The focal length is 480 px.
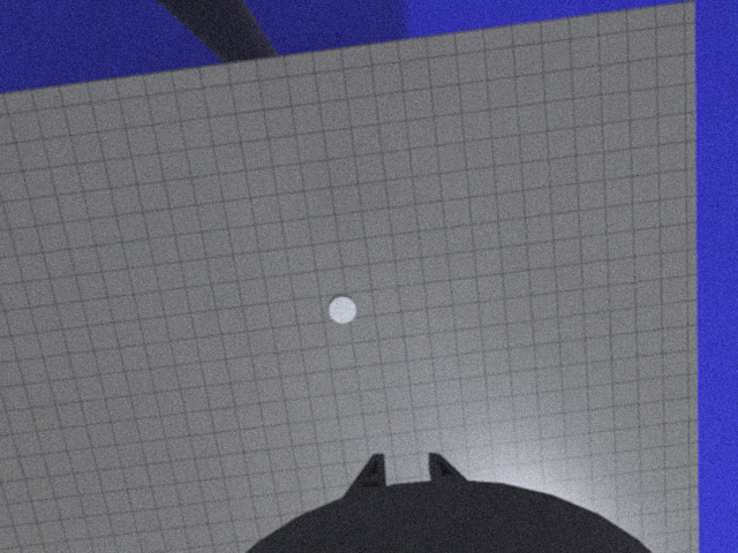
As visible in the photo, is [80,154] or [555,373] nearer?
[80,154]

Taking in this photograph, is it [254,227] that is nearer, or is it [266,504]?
[254,227]

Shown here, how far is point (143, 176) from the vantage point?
407 mm

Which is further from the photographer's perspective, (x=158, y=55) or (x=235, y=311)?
(x=158, y=55)

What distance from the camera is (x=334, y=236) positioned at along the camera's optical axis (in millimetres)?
417

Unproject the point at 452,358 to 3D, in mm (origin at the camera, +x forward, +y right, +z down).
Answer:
(438, 76, 75)

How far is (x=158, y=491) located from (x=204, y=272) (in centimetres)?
21.8

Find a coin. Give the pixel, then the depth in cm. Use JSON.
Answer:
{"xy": [343, 309], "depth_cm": 42.7}

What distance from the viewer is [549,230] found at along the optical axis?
16.46 inches

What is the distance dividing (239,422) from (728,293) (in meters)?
1.27

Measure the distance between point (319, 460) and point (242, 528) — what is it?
0.341 feet

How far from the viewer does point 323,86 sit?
0.40 meters

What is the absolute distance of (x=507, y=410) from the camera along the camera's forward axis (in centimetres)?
44.7

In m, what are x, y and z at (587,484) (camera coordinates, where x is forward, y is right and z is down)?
(0.462, 0.208, 0.199)

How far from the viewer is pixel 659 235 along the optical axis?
0.42 m

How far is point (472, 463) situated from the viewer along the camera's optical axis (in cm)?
45.7

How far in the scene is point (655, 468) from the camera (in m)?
0.46

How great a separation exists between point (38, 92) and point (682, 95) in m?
0.53
